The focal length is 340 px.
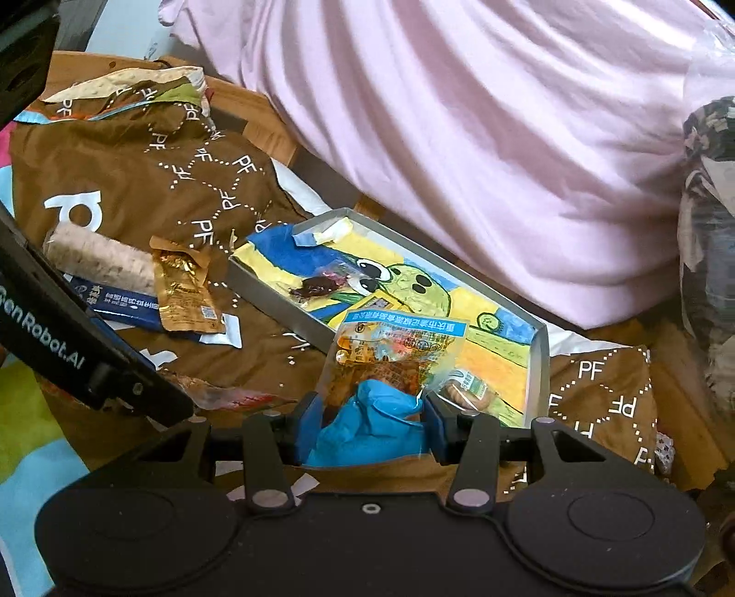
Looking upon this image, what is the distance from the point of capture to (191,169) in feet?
1.26

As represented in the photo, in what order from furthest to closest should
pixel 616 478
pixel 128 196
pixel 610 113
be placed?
pixel 610 113 → pixel 128 196 → pixel 616 478

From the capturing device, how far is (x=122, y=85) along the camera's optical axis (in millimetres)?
328

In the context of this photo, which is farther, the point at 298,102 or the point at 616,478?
the point at 298,102

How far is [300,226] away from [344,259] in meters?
0.07

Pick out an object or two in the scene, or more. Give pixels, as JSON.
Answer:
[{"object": "blue-topped clear snack bag", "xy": [391, 354]}]

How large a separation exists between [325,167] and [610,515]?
596mm

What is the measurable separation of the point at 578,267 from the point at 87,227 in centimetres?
65.1

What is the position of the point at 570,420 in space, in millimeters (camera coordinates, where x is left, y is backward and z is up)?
(-212, -311, -110)

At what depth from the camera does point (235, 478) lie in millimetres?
175

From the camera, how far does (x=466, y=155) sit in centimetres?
47.2

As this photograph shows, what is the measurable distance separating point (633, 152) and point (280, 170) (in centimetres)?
61.3

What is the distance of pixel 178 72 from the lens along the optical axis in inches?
15.74

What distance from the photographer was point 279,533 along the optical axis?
4.6 centimetres

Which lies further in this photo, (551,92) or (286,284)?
(551,92)

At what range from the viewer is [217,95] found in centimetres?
51.4

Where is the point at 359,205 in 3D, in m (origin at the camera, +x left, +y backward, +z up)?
(0.020, -0.540, 0.182)

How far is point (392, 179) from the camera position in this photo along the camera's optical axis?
48.9 centimetres
